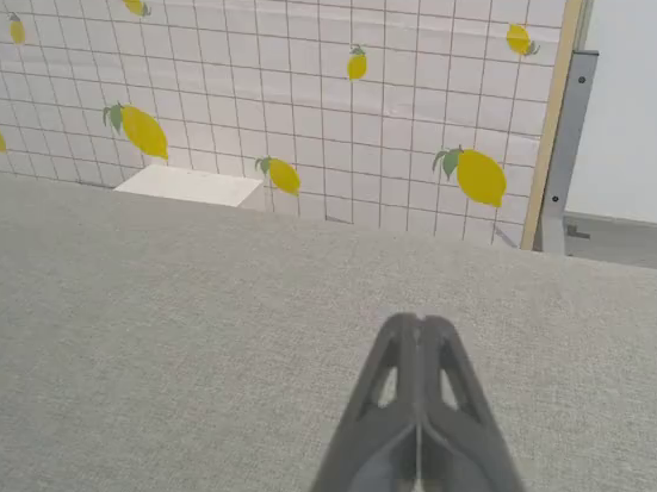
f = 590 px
1. Camera distance of the surface at (262, 160)? In cm, please.
103.6
2. Is the surface at (79, 44) out past 200 centimetres from the camera? Write 1 for yes and 0 for no.
0
3. What's the range from the camera to the surface at (318, 168)? In cm, please.
101.1
4. Which one is deeper in the image, the surface at (552, 112) or the surface at (95, 41)?
surface at (95, 41)
5. What's nearer the camera in this picture, the surface at (31, 132) or the surface at (79, 304)?
surface at (79, 304)
